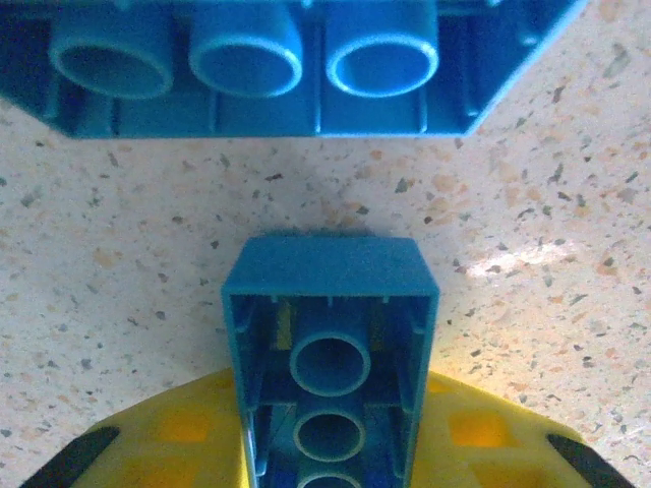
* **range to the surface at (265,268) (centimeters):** 6.5
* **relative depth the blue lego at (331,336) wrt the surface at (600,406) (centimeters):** -3.2
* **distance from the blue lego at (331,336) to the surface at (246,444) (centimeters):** 2.5
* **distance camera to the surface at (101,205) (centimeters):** 7.7
